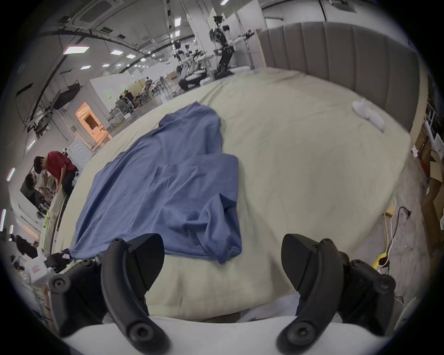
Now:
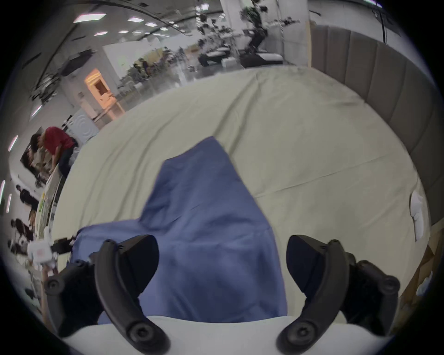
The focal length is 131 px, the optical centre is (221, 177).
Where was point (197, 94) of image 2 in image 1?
[181, 101]
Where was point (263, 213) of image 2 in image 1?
[219, 126]
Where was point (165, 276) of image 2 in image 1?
[160, 172]
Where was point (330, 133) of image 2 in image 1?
[265, 93]
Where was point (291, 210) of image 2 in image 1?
[235, 122]
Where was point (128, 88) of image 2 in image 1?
[118, 120]
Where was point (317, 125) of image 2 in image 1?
[256, 92]
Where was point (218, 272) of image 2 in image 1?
[194, 154]
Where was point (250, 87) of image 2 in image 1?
[216, 89]
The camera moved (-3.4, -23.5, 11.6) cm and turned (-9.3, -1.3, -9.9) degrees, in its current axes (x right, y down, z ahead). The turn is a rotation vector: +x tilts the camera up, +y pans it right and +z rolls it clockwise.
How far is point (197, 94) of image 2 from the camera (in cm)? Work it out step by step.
Match in image 1: (181, 101)
Lens distortion: too large to triangulate
Estimated depth ~ 48.0 cm
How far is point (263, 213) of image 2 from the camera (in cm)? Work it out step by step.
Match in image 1: (219, 126)
Lens distortion: small
Corrected for the turn = (219, 126) rotated by (9.3, 1.3, 9.9) degrees = (233, 100)
Disparity in y = 100 - 213 = -113 px
Pixels from centre = 100 - 177 = -77 px
Depth = (focal length * move down - pixels from centre * move ahead) / disparity = (131 * (-23.5) - (-77) * 11.6) / (-113) = (-3078.5 - (-893.2)) / (-113) = -2185.3 / (-113) = 19.3 cm
